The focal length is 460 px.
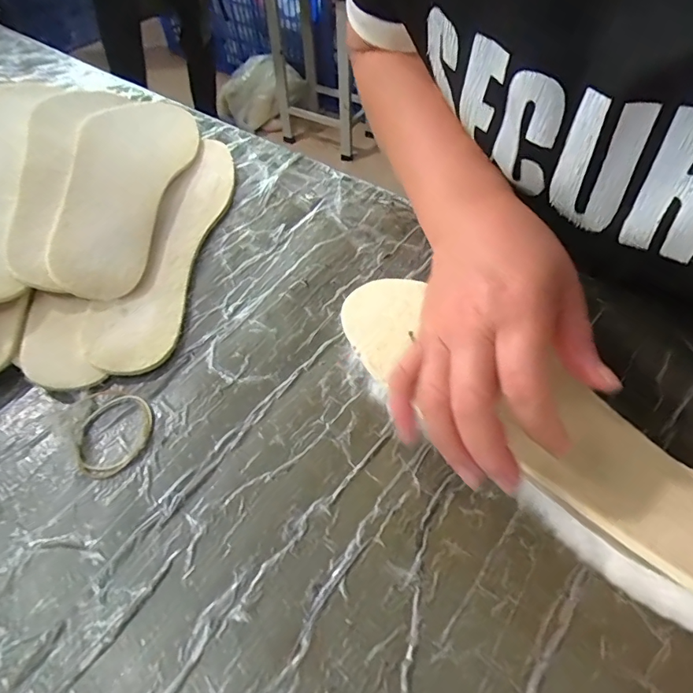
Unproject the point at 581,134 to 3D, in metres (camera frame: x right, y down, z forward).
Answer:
(0.111, -0.100, 0.219)

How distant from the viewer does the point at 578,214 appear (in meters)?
0.249

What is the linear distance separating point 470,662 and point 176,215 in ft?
1.240

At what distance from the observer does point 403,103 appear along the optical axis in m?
0.336

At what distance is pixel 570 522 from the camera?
0.817ft

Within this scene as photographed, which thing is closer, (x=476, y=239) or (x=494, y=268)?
(x=494, y=268)

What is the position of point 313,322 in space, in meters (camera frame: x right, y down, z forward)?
(-0.024, -0.018, 0.346)

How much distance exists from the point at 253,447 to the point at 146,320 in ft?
0.426

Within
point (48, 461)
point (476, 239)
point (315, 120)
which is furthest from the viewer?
point (315, 120)

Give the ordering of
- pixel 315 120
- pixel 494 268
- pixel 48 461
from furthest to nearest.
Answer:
pixel 315 120
pixel 48 461
pixel 494 268

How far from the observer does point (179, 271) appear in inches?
14.63

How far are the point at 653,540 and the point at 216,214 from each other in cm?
38.6

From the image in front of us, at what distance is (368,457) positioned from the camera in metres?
0.287

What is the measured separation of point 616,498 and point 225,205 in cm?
37.0

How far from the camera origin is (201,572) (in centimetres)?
25.3

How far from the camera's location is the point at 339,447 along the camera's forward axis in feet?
0.954

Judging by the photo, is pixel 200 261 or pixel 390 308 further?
pixel 200 261

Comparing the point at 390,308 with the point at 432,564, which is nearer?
the point at 432,564

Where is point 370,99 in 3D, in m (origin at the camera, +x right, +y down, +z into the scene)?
(0.019, -0.190, 0.358)

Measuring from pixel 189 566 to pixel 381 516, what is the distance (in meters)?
0.109

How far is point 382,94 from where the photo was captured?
0.348 m

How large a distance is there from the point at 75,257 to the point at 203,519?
20.8 centimetres

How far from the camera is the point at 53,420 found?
0.301 m
